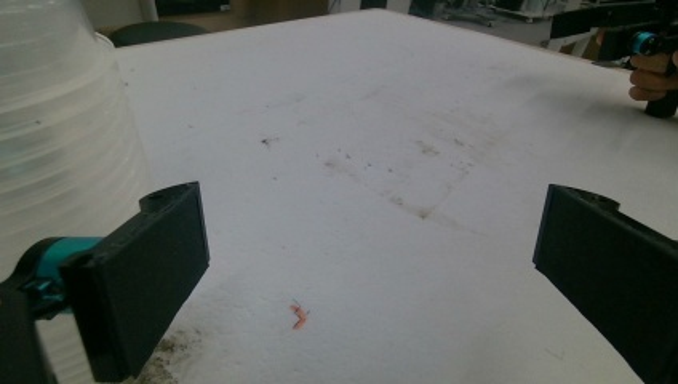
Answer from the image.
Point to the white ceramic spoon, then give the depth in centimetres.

not in frame

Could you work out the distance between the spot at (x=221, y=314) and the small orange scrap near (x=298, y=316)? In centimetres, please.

approximately 2.9 cm

